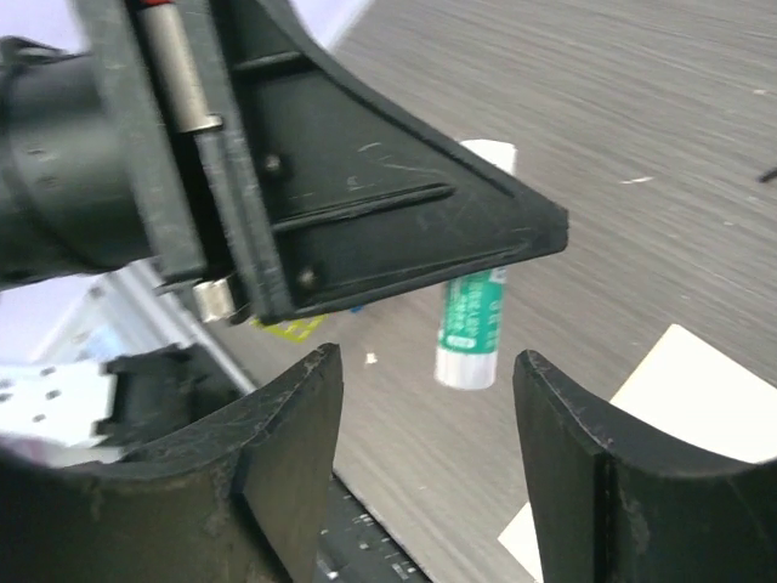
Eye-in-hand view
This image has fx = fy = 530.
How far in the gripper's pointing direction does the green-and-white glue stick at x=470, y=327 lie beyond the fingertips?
1.1 cm.
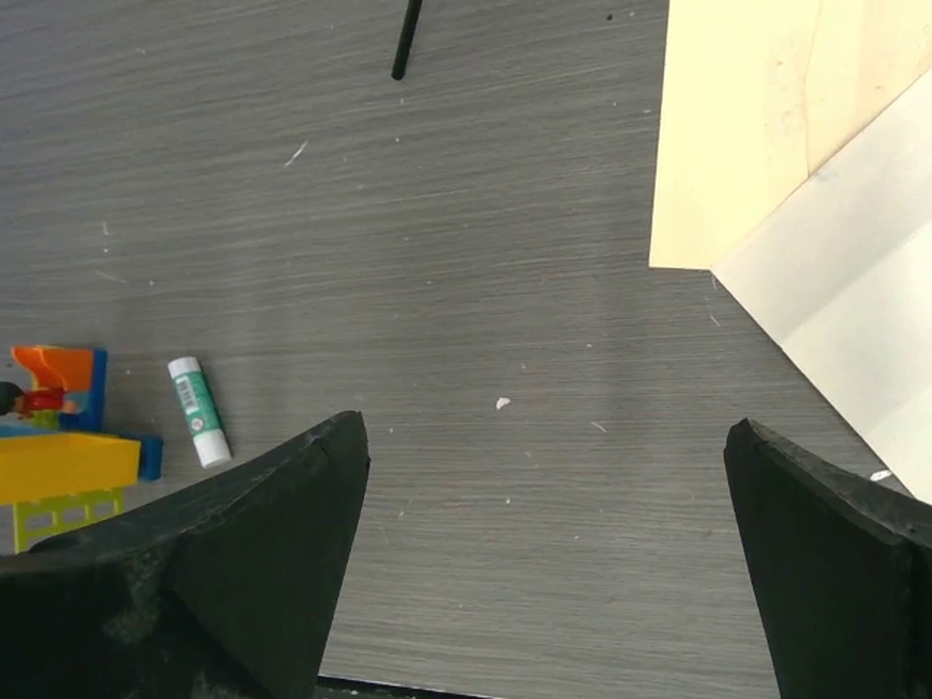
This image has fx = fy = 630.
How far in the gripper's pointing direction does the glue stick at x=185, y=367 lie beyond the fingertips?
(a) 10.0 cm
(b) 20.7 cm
b
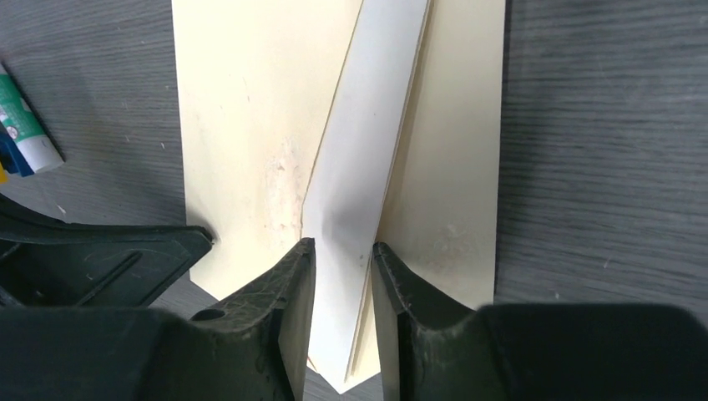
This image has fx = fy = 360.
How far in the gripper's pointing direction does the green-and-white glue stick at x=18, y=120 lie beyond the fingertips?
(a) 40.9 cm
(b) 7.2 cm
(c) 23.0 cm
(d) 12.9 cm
d
